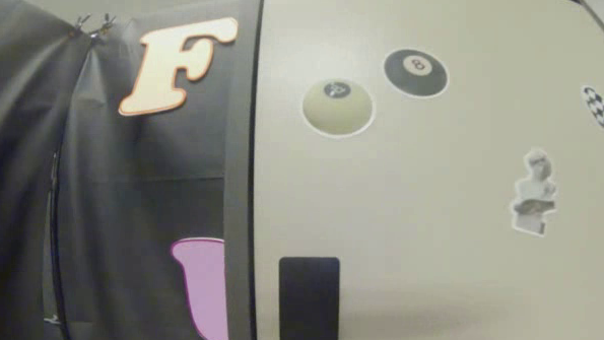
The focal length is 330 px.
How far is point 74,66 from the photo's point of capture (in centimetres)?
74.9

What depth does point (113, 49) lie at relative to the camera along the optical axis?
771mm

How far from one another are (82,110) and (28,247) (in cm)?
41.3

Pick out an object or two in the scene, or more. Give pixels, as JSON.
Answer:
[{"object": "tall pale-grey cabinet door", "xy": [466, 288]}, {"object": "black billiard-ball sticker", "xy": [415, 72]}, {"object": "cream ball sticker", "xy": [337, 107]}]

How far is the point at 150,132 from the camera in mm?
686

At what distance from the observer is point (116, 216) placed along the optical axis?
65.7 centimetres

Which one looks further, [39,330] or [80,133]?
[80,133]

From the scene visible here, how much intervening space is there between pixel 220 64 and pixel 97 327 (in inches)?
28.96

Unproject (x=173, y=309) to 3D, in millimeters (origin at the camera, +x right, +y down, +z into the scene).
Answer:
(-273, 312, 592)

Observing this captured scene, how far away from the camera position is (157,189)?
0.658 m

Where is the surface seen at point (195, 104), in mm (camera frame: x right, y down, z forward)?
(-223, -174, 684)

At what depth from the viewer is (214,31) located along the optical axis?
2.371 feet

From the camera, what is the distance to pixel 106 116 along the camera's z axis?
0.720 m

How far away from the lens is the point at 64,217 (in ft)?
2.151

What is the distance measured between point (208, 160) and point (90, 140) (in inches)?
13.63

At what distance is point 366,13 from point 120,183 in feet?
2.177
